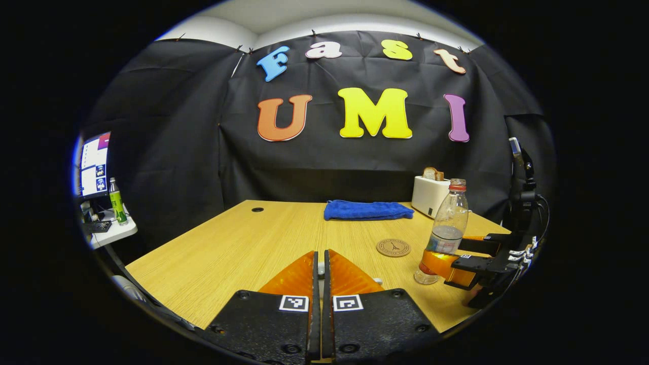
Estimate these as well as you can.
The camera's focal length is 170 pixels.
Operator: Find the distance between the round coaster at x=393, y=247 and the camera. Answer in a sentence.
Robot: I'd estimate 0.350 metres.
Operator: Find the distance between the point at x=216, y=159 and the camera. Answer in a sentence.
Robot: I'd estimate 0.756 metres.
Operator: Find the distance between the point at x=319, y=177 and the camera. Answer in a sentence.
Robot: I'd estimate 0.724 metres.
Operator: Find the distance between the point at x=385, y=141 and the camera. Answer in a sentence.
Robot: I'd estimate 0.658 metres.
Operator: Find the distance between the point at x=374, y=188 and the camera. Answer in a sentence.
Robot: I'd estimate 0.704 metres.
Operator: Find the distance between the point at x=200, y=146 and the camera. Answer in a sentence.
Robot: I'd estimate 0.650 metres.
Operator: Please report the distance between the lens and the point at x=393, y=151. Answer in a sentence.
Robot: I'd say 0.657 metres.
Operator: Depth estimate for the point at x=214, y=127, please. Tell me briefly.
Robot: 0.714 metres, roughly.
